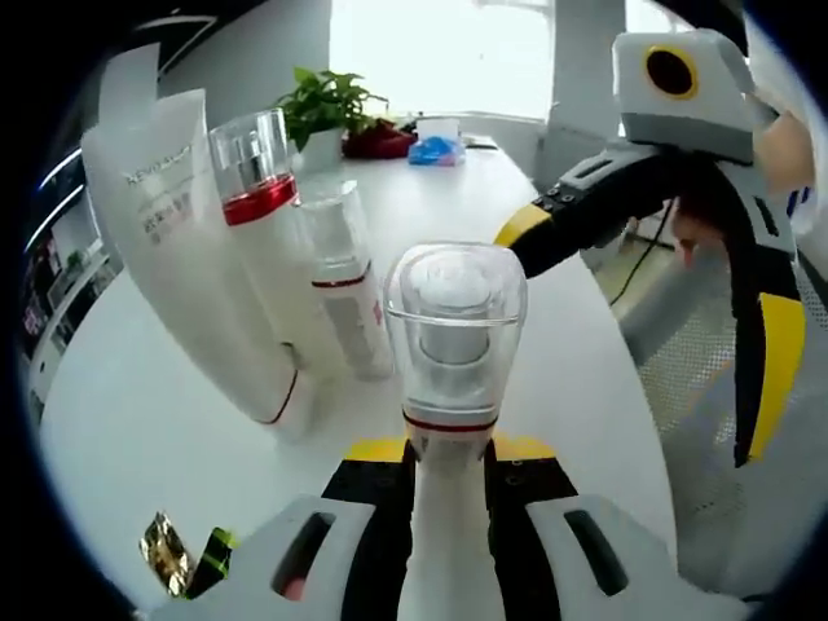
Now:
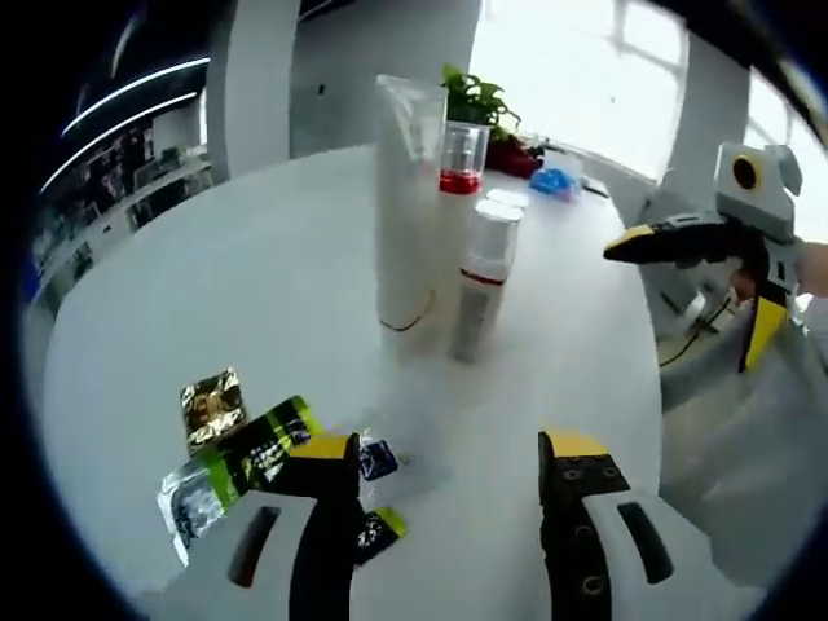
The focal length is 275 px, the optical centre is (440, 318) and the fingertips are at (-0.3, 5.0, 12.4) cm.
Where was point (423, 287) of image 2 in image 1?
[275, 346]
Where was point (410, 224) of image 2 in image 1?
[197, 298]
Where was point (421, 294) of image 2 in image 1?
[277, 355]
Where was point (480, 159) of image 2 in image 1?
[282, 155]
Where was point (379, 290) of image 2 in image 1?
[228, 394]
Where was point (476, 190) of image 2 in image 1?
[292, 197]
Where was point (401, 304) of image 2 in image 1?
[265, 387]
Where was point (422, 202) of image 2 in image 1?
[198, 258]
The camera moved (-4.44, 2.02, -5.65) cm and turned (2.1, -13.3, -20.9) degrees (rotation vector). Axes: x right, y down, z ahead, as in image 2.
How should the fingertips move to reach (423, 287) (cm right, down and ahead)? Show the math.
Match in image 1: (275, 346)
Lens distortion: too large to triangulate
Depth ≈ 18.2 cm
Right of the camera = (x - centre x) * depth / focal length = (423 - 440) * 18.2 / 275 = -1.1 cm
Down from the camera = (y - centre y) * depth / focal length = (287 - 318) * 18.2 / 275 = -2.1 cm
From the fingertips = (right, down, depth) - fingertips = (-1.1, -2.1, 18.2) - (-0.3, 5.0, 12.4) = (-0.8, -7.1, 5.8) cm
Between the fingers? no
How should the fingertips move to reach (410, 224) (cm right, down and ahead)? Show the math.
Match in image 1: (197, 298)
Lens distortion: too large to triangulate
Depth ≈ 13.8 cm
Right of the camera ≈ -1.6 cm
Down from the camera ≈ -5.0 cm
From the fingertips = (right, down, depth) - fingertips = (-1.6, -5.0, 13.8) - (-0.3, 5.0, 12.4) = (-1.3, -10.0, 1.4) cm
Between the fingers? no
